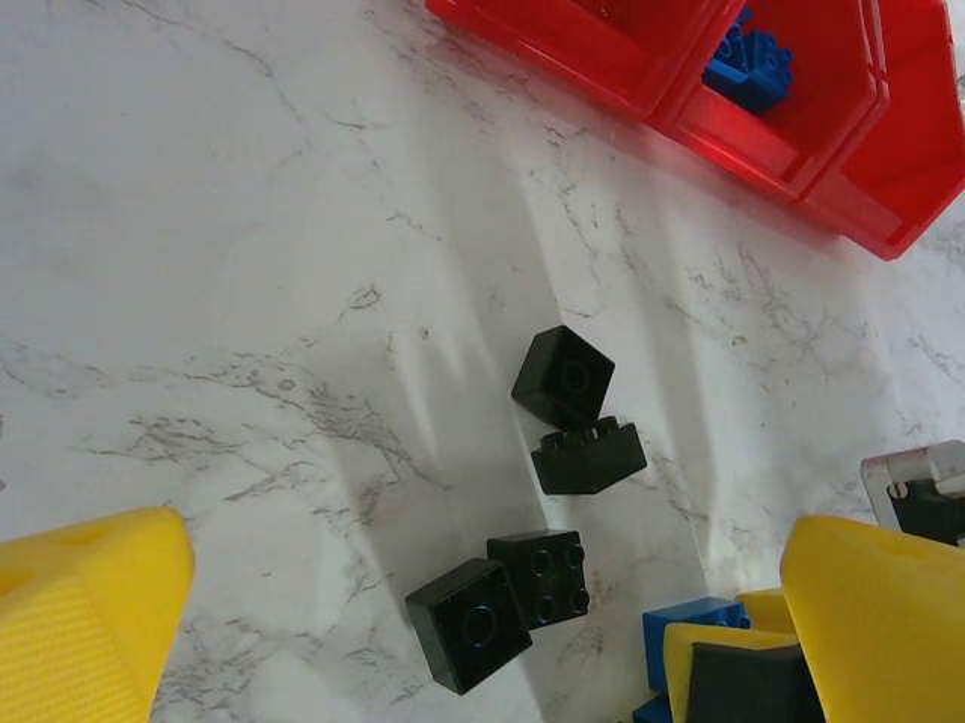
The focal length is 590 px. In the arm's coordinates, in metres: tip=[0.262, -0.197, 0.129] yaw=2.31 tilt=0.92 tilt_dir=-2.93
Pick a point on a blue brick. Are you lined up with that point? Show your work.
Blue brick: pixel (709, 610)
Where the gripper would land if lowered straight down: (285, 521)
Offset right in the image: about 0.180 m
Offset up in the image: about -0.038 m
Image right, in the arm's axes = (cos(yaw), sin(yaw)) = (cos(2.31), sin(2.31)) = (-0.674, 0.739)
Image up, in the arm's axes = (-sin(yaw), cos(yaw)) = (-0.739, -0.674)
Move = offset right * image right + offset up * image up = 0.180 * (-0.674, 0.739) + (-0.038) * (-0.739, -0.674) = (-0.093, 0.159) m
Target = tip + move = (0.262, -0.197) + (-0.093, 0.159) = (0.169, -0.038) m
Distance to move = sqrt((-0.093)^2 + 0.159^2) = 0.184 m
Lined up (within 0.02 m)? 0.184 >= 0.02, so no
